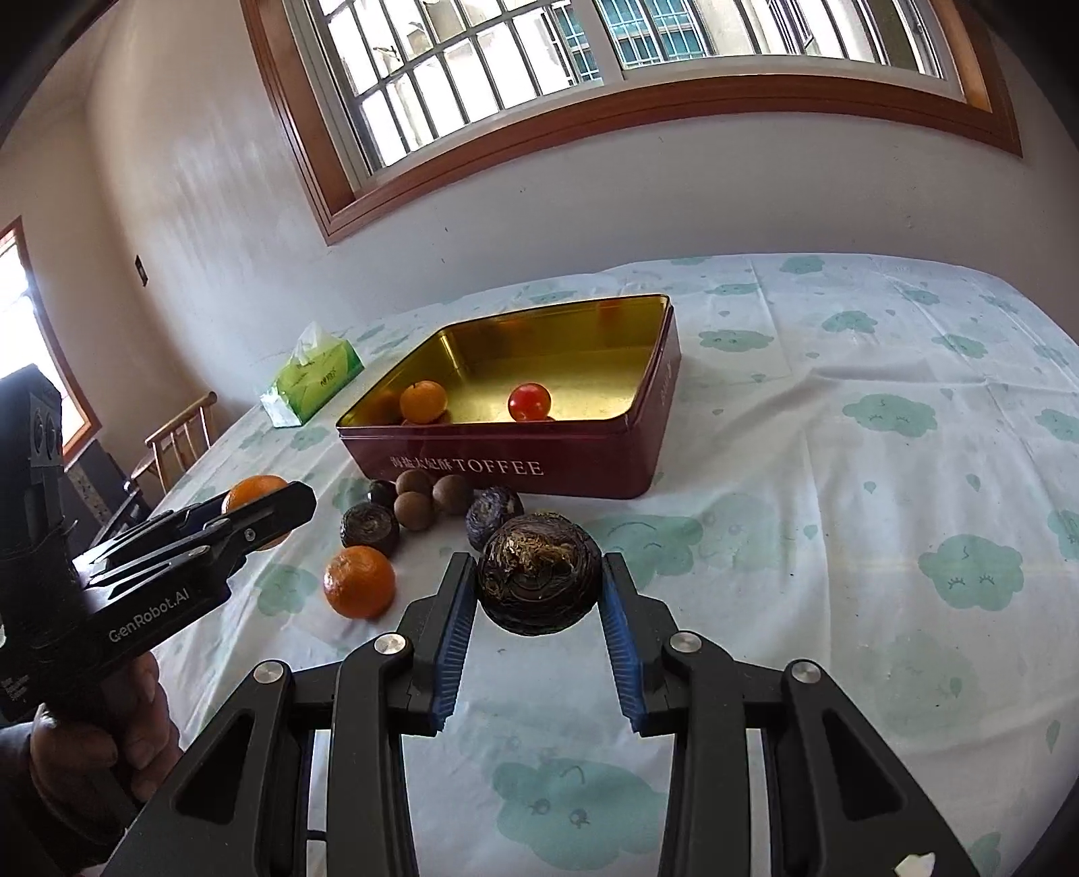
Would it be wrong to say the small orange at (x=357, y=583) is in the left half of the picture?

No.

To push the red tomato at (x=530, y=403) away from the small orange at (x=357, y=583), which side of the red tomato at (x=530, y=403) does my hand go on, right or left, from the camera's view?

Left.

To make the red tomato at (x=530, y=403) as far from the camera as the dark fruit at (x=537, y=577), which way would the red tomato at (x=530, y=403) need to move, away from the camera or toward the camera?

Toward the camera.

